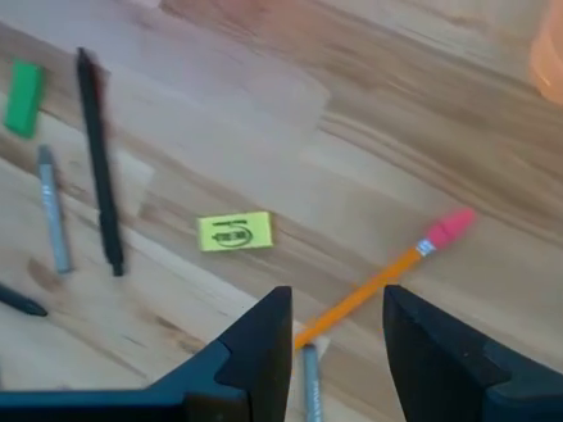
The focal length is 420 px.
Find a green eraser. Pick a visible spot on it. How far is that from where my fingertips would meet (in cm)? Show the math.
Where the fingertips would meet: pixel (344, 302), depth: about 10.9 cm
Green eraser: pixel (21, 99), depth: about 27.6 cm
Ahead = object depth - fingertip depth = 27.6 - 10.9 = 16.7 cm
Right of the fingertips: about -20.0 cm
Down from the fingertips: about -10.7 cm
Total distance = sqrt(ahead^2 + right^2 + down^2) = sqrt(16.7^2 + (-20.0)^2 + (-10.7)^2) = 28.2 cm
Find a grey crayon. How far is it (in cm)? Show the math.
Pixel: (51, 211)
Opposite edges: (42, 145), (64, 274)
Size in pixels = sqrt((64 - 42)^2 + (274 - 145)^2) = 131 px
Physical size: about 8.9 cm
Depth = focal length * physical size / size in pixels = 420 * 8.9 / 131 = 28.5 cm
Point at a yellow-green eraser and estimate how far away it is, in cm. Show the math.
Pixel: (236, 231)
Opposite edges: (234, 215), (236, 250)
Size in pixels = sqrt((236 - 234)^2 + (250 - 215)^2) = 35 px
Physical size: about 2.0 cm
Depth = focal length * physical size / size in pixels = 420 * 2.0 / 35 = 24.0 cm
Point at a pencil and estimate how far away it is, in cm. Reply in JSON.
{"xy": [369, 290], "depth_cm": 23.0}
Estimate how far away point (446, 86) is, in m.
0.208
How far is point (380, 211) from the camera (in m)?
0.225
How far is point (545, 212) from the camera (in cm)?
20.3
